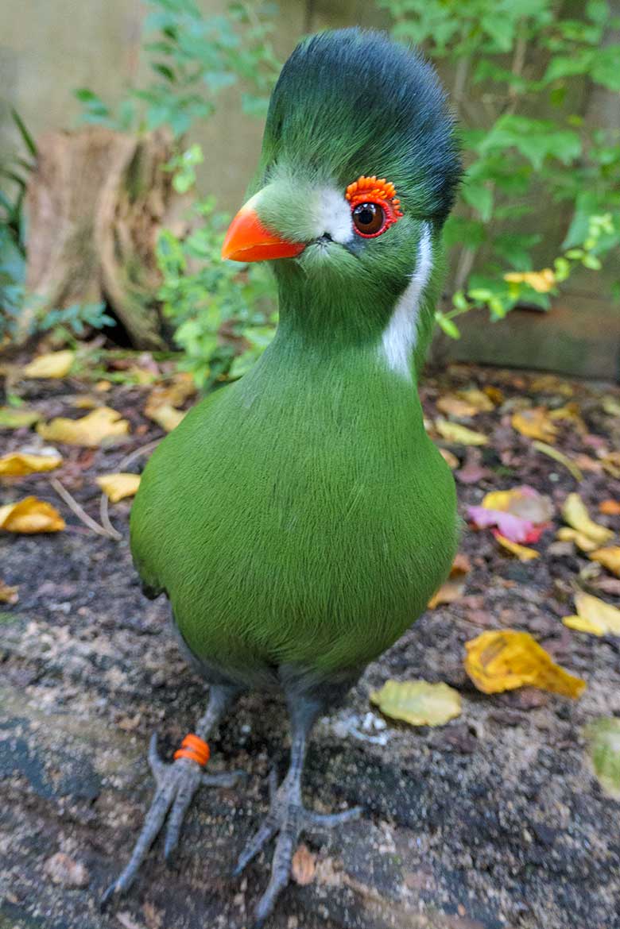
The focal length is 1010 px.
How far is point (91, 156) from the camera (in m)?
1.259
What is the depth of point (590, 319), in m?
1.478
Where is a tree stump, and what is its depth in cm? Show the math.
Location: (100, 227)
Edges: (100, 126), (130, 340)
Size in pixels = sqrt((130 - 100)**2 + (340 - 126)**2) = 216 px
Physical size ~ 27.0 cm
Distance = focal length * physical size / size in pixels = 1010 * 27.0 / 216 = 126.2 cm
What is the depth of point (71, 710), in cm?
62.2
